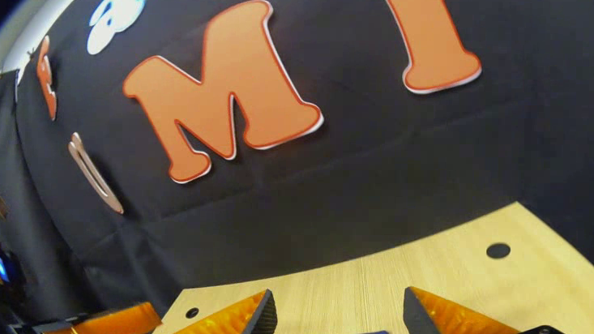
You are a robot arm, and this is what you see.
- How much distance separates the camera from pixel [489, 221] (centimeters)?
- 49.2 cm
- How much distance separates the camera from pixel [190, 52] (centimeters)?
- 42.6 cm
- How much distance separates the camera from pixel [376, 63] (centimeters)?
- 39.3 cm
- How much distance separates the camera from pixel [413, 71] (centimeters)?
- 38.8 cm
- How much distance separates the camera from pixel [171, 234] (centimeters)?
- 63.9 cm
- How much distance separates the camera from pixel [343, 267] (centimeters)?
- 60.6 cm
